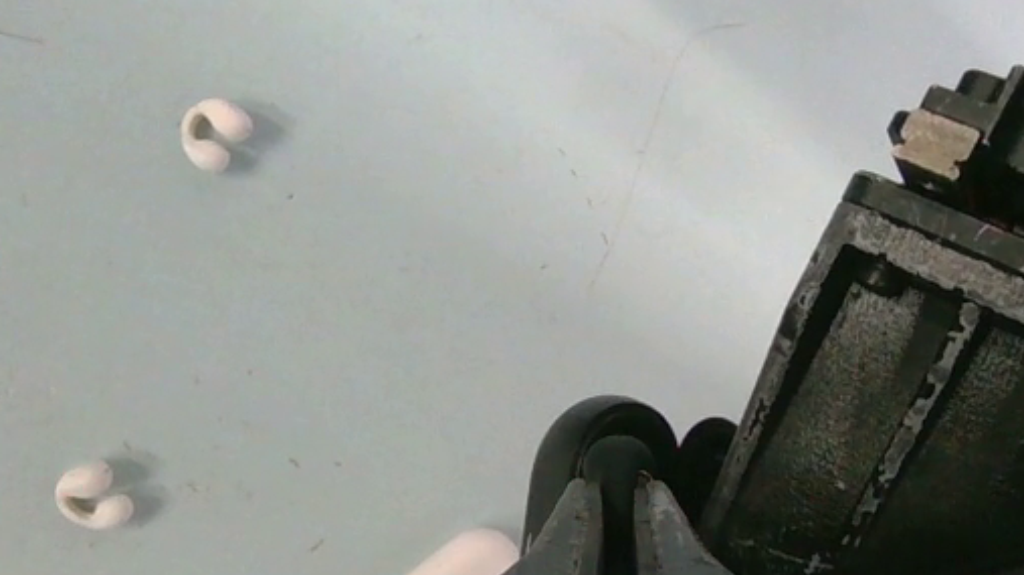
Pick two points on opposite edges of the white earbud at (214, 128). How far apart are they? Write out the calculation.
Real size ~ 2.7 cm
Edges: (191, 160), (233, 103)
Size in the image = sqrt((233 - 191)**2 + (160 - 103)**2) = 71 px
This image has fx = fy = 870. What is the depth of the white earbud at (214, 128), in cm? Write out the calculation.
Distance from the camera = focal length * real size / size in the image = 870 * 2.7 / 71 = 33.1 cm
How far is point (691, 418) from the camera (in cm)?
45.7
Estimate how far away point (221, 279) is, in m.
0.348
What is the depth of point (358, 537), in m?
0.382
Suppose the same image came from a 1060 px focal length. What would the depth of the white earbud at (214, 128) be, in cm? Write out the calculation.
Distance from the camera = focal length * real size / size in the image = 1060 * 2.7 / 71 = 40.3 cm
